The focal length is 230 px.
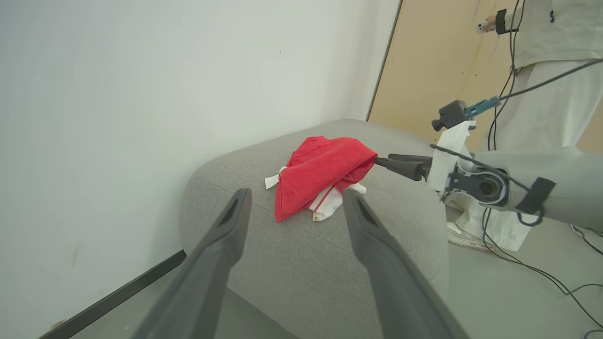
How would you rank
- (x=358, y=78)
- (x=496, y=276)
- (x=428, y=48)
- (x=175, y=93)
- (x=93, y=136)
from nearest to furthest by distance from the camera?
(x=93, y=136) < (x=175, y=93) < (x=496, y=276) < (x=358, y=78) < (x=428, y=48)

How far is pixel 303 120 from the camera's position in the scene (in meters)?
0.97

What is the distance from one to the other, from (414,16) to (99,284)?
86.43 inches

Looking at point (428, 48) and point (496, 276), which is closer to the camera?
point (496, 276)

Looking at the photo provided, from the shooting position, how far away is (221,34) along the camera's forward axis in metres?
0.50

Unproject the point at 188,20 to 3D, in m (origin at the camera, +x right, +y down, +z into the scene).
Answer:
(-0.216, -0.273, 0.427)

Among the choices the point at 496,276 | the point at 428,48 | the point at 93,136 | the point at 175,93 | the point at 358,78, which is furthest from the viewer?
the point at 428,48

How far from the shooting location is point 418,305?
66mm

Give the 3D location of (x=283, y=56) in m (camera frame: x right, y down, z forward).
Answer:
(-0.053, -0.326, 0.701)

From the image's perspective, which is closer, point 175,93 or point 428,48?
point 175,93

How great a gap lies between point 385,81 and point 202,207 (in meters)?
1.82

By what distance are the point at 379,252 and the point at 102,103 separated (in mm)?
470

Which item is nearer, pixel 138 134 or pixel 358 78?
pixel 138 134

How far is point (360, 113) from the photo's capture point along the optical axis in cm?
166.7

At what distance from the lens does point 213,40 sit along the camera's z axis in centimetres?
48.9

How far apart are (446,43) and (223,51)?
1765 mm

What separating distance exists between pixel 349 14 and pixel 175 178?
3.045 feet

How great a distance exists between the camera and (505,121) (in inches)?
34.79

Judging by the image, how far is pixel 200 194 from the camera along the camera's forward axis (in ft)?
1.56

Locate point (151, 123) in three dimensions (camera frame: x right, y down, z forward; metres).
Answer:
(-0.296, -0.078, 0.446)

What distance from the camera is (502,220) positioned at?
0.84 metres

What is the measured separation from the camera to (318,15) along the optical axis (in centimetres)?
76.5

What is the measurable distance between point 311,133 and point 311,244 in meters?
0.54
